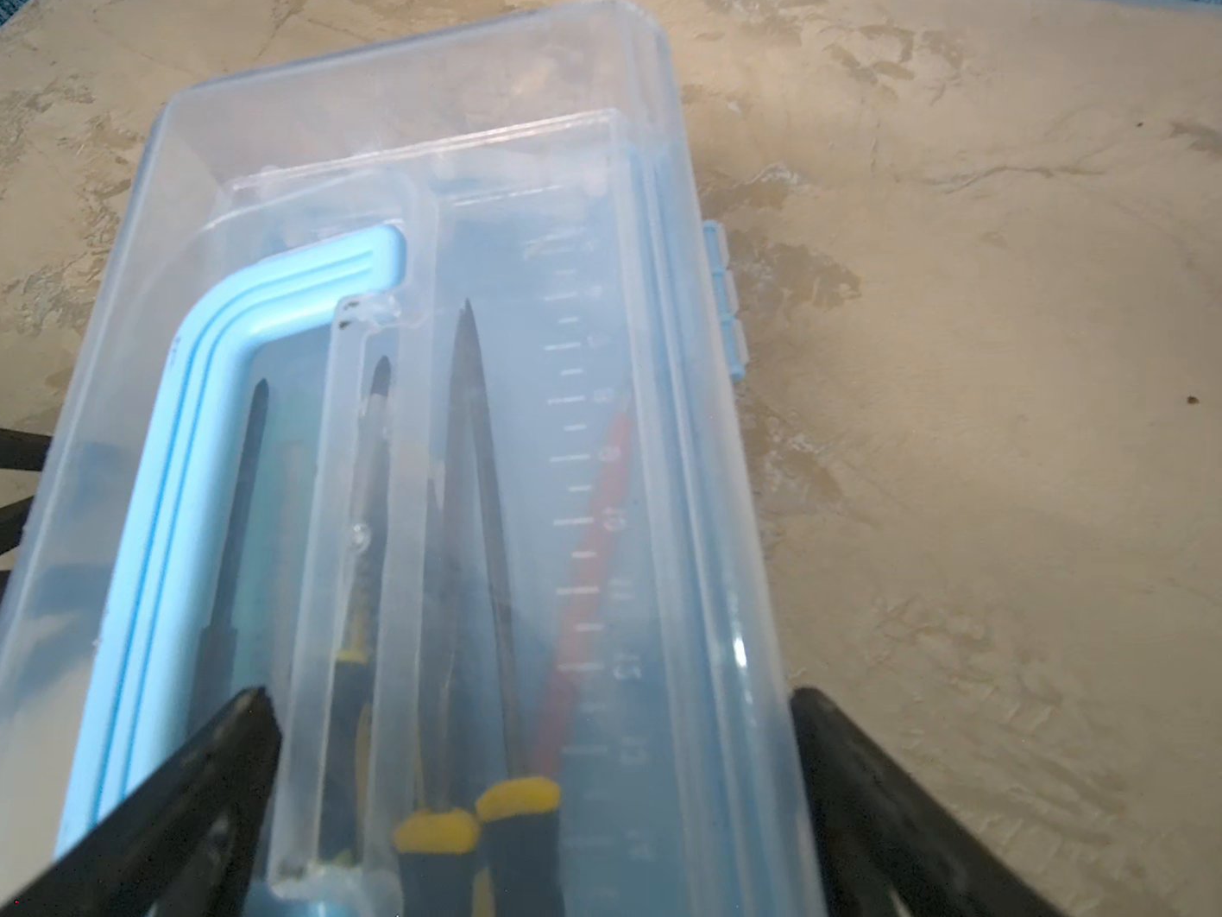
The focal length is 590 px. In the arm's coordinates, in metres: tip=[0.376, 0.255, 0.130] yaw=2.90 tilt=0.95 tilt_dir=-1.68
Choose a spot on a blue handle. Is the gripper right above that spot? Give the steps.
Blue handle: pixel (212, 390)
Where the gripper would land: (586, 722)
Gap right in the image ~ -0.068 m
Gap up in the image ~ 0.063 m
Image right, in the arm's axes = (cos(yaw), sin(yaw)) = (cos(2.90), sin(2.90)) = (-0.971, 0.239)
Image up, in the arm's axes = (-sin(yaw), cos(yaw)) = (-0.239, -0.971)
Move = gap right * image right + gap up * image up = -0.068 * (-0.971, 0.239) + 0.063 * (-0.239, -0.971) = (0.051, -0.077) m
Goal = tip + move = (0.376, 0.255) + (0.051, -0.077) = (0.427, 0.178) m
Length of the move = sqrt(0.051**2 + (-0.077)**2) = 0.092 m
Lined up (within 0.02 m)? 0.092 >= 0.02, so no
